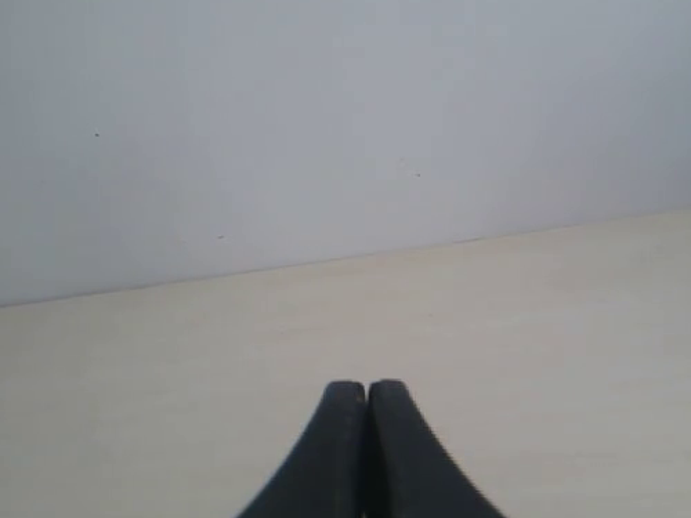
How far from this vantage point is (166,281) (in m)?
0.73

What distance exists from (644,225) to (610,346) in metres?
0.24

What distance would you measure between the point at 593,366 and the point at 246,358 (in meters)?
0.28

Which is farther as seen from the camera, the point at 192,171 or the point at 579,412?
the point at 192,171

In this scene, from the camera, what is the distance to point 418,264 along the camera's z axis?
0.69 meters

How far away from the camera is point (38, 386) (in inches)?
22.76

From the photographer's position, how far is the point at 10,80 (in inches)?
24.80

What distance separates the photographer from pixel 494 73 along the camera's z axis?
2.129ft

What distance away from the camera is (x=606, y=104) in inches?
26.37

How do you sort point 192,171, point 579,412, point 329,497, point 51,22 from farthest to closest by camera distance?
point 192,171, point 51,22, point 579,412, point 329,497

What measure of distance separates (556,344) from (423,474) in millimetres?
474

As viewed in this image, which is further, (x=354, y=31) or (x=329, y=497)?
(x=354, y=31)

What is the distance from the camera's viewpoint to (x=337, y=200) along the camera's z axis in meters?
0.70

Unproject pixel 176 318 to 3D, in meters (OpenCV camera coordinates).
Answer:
(-0.161, 0.056, 0.655)

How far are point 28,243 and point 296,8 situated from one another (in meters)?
0.36

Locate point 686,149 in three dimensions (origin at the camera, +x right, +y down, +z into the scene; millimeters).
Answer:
(352, -113, 698)

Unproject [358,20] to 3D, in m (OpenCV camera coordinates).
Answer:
(0.012, -0.219, 0.619)

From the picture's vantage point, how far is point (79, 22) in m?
0.61

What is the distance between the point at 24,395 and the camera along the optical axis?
56.8 centimetres

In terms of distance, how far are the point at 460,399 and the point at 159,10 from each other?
42.3 centimetres

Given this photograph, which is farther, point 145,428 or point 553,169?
point 553,169

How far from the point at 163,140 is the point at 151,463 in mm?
322

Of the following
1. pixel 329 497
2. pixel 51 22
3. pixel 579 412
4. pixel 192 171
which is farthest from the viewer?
pixel 192 171
